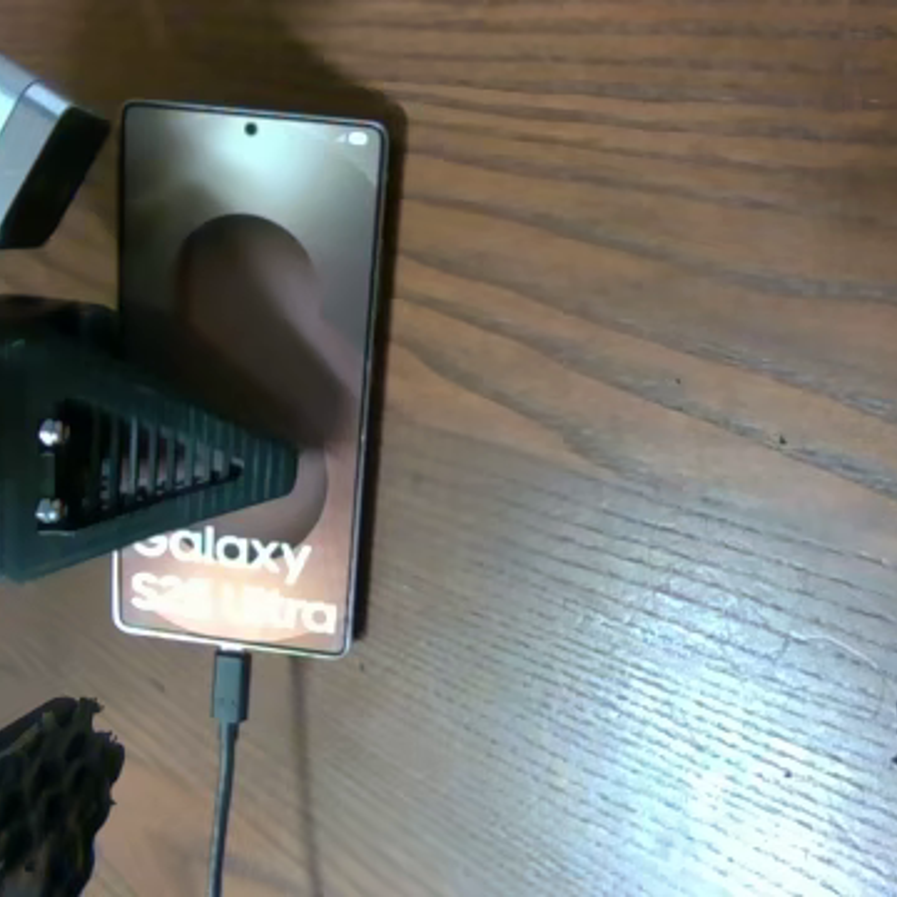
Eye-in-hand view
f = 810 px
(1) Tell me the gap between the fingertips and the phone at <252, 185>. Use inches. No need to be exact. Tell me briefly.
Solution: approx 7 in
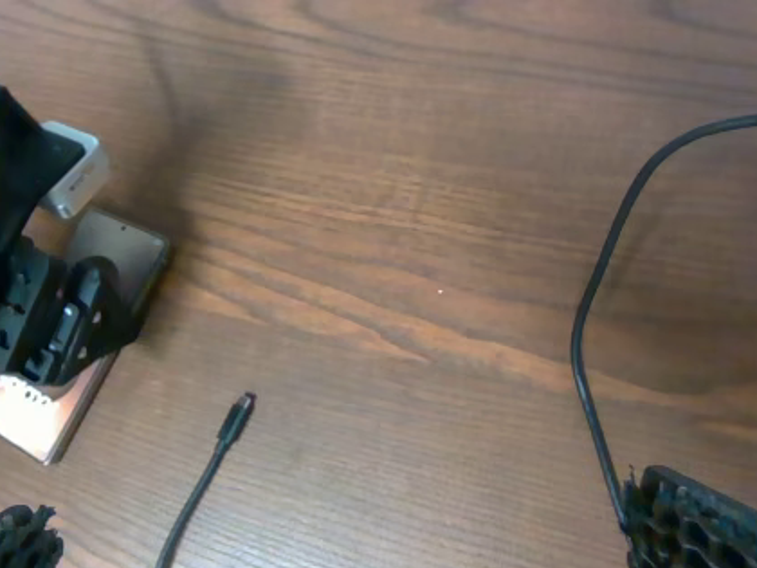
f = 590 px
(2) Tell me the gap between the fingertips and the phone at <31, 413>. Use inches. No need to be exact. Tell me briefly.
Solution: approx 13 in
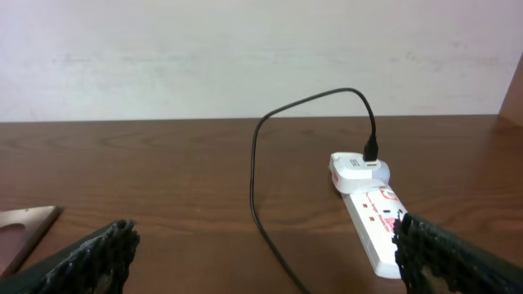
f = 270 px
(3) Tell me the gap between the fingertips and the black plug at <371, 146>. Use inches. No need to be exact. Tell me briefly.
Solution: approx 11 in
